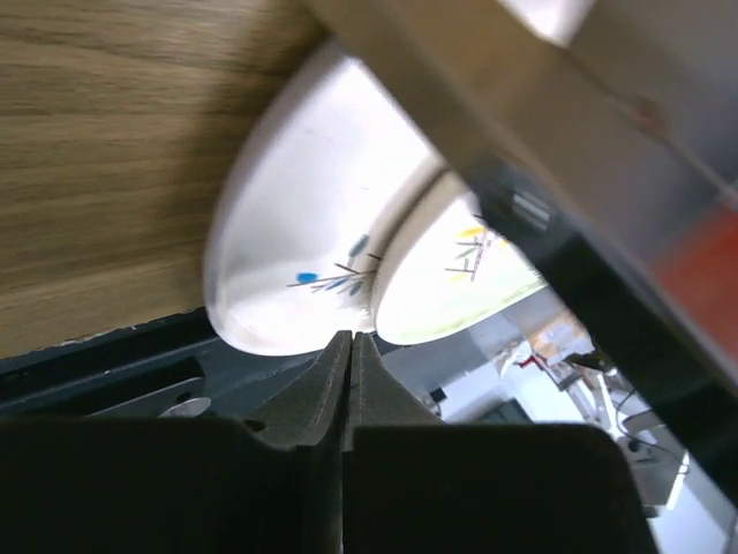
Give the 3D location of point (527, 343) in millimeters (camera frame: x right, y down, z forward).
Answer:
(356, 139, 1032)

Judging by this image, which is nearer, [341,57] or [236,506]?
[236,506]

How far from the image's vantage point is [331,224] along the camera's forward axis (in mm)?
148

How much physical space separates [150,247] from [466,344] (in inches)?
21.36

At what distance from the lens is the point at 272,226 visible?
0.131m

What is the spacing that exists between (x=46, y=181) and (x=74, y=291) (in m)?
0.041

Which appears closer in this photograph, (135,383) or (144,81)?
(144,81)

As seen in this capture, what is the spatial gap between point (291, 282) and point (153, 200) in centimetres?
6.5

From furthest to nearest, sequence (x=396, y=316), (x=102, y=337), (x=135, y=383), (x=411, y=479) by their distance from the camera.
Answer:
(x=396, y=316), (x=135, y=383), (x=102, y=337), (x=411, y=479)

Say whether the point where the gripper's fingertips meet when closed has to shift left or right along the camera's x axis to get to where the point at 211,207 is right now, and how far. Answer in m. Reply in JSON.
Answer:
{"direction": "left", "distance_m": 0.038}

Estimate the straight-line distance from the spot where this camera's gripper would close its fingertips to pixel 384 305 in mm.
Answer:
60

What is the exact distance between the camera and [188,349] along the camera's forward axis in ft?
0.618

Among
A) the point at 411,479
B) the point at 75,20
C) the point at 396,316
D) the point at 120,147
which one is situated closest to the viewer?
the point at 411,479

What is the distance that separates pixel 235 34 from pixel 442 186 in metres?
0.084

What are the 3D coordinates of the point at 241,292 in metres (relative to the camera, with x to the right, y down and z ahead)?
(-0.043, 0.003, 0.150)

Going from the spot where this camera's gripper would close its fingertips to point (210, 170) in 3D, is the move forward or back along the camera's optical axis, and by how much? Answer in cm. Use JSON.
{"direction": "back", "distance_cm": 3.6}

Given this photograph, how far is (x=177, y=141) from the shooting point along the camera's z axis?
10.0 cm

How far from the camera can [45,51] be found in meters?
0.072

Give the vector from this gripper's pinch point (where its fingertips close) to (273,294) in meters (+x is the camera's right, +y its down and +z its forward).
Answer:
(-0.030, -0.014, 0.019)

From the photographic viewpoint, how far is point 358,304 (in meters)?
0.223

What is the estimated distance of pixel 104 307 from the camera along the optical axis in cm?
13.4

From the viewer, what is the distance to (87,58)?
0.251 feet

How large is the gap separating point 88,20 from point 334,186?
0.071 metres

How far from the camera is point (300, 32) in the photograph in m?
0.094

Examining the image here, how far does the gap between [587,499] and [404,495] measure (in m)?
0.012

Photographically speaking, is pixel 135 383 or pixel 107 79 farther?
pixel 135 383

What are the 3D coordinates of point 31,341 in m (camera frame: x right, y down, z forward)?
(-0.098, 0.017, 0.129)
